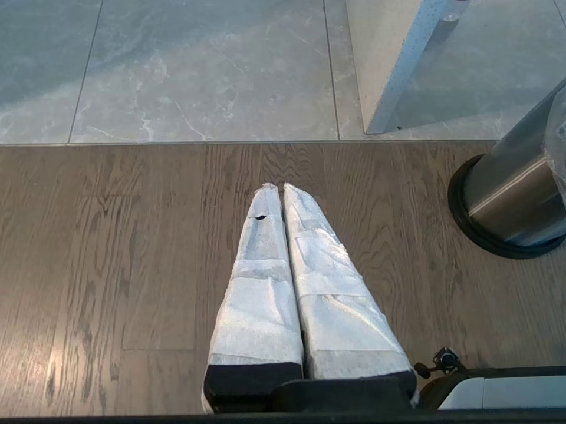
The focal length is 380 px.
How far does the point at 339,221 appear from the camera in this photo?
0.79m

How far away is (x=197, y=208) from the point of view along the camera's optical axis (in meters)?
0.78

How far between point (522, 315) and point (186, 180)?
27.40 inches

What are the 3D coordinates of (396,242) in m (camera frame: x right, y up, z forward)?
(0.220, -0.062, 0.778)

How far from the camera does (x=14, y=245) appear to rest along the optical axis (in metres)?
0.72

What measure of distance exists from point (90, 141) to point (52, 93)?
0.18 m

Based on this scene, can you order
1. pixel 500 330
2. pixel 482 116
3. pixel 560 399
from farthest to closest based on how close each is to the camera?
pixel 482 116
pixel 500 330
pixel 560 399

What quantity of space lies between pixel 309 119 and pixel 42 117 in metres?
0.62

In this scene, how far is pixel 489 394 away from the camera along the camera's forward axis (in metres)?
0.45

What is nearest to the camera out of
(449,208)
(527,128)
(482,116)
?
(527,128)

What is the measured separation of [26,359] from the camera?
0.64 metres

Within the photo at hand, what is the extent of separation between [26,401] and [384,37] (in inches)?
36.05

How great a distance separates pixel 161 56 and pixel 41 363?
2.431ft

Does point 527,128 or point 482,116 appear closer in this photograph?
point 527,128

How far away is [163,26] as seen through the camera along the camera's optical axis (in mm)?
993

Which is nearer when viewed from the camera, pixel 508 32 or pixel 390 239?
pixel 390 239

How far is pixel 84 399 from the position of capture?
0.62 m

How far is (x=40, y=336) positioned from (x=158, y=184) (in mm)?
365

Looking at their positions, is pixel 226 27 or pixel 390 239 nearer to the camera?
pixel 390 239

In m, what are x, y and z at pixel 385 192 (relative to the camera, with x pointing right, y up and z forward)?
(0.209, 0.041, 0.823)

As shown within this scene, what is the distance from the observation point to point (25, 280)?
0.69m

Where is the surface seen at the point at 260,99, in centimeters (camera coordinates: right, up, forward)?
(-5.5, 26.6, 90.7)

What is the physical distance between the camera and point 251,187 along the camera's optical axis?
80.0cm
